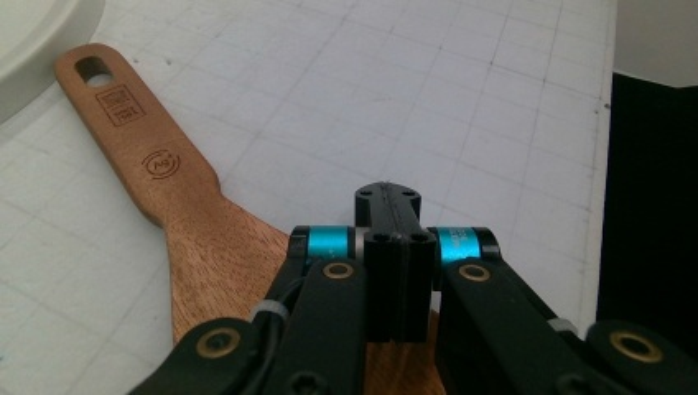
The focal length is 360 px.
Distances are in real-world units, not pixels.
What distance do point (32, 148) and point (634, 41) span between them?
150.9cm

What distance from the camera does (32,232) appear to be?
0.367 feet

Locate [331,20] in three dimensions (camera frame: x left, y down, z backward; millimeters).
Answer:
(8, -85, -171)

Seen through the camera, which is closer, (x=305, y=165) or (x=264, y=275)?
(x=264, y=275)

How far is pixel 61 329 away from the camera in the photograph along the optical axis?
0.098m

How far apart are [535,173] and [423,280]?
8.3cm

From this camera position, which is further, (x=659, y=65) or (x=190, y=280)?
(x=659, y=65)

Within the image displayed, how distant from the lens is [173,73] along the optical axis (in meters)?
0.149

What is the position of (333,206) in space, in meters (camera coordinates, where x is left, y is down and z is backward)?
(0.005, 0.003, -0.120)

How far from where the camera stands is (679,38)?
1.040 metres

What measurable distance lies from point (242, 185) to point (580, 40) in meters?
0.171

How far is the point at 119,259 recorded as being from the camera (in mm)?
109

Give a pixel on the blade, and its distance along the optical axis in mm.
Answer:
[206,255], 101 mm

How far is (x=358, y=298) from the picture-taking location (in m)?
0.056

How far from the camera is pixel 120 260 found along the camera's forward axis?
0.356 feet

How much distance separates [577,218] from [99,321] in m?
0.152

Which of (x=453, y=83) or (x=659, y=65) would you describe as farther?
(x=659, y=65)

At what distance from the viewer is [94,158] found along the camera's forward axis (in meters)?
0.127
